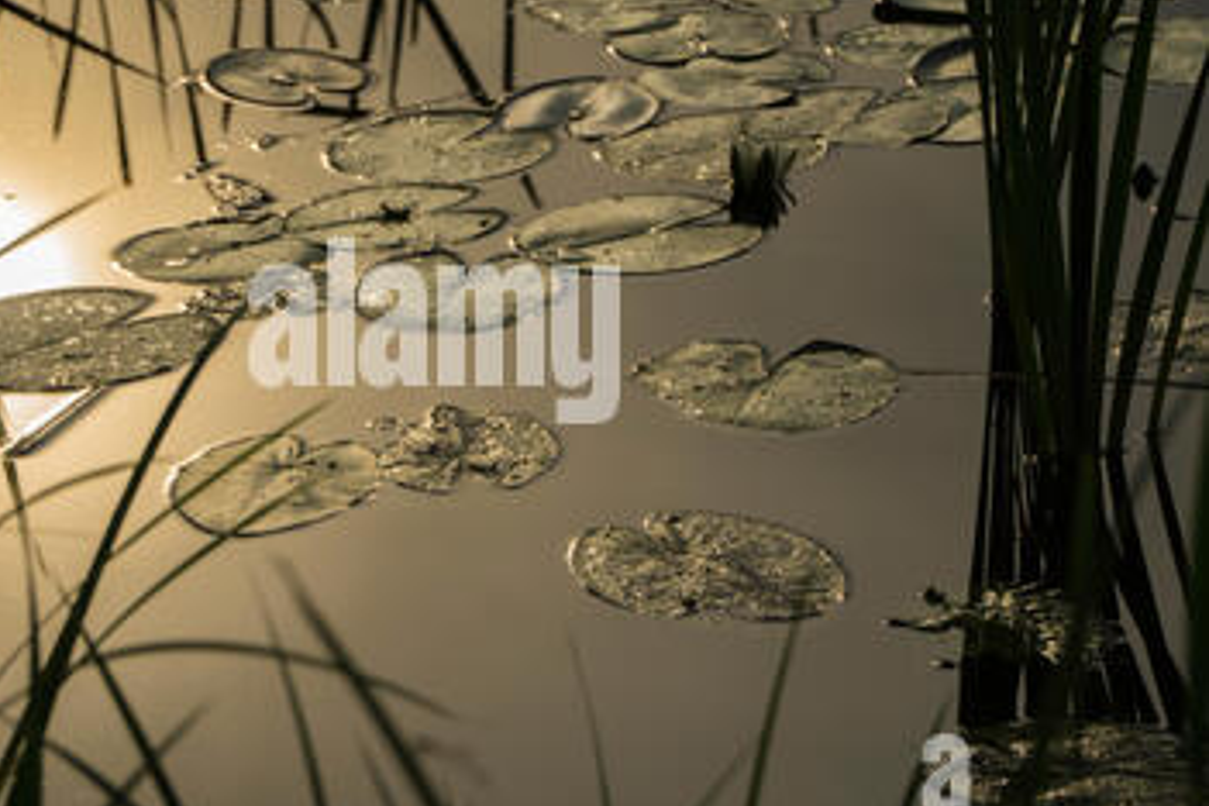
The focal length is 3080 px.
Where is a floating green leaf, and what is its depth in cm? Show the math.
Location: (707, 570)
Opposite edges: (570, 559), (845, 580)
Size in the image = sqrt((845 - 570)^2 + (580 - 559)^2) = 276 px
Actual size ≈ 19.0 cm
Distance from the camera = focal length * actual size / size in the image = 3080 * 19.0 / 276 = 212.0 cm
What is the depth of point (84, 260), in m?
2.44
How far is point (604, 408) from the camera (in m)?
2.28
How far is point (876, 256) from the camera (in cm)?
244.7
